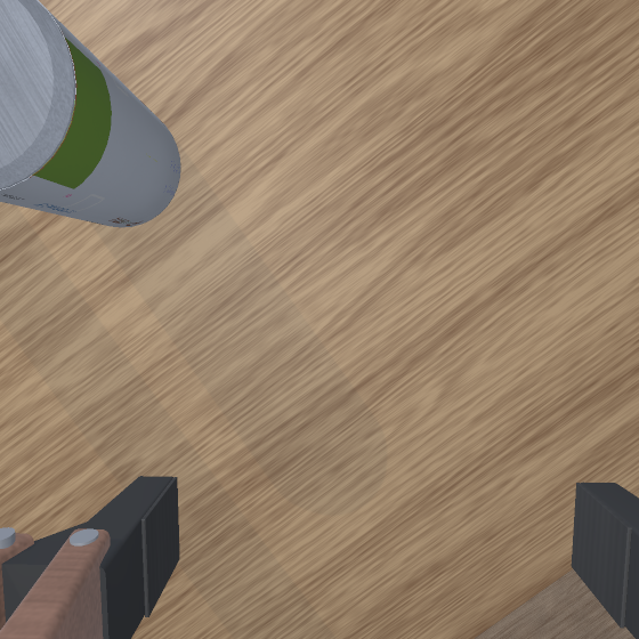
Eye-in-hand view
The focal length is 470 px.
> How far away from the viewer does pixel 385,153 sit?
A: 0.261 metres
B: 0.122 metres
A
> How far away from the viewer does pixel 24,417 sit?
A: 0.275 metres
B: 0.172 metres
A
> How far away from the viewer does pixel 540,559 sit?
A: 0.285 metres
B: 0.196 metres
A
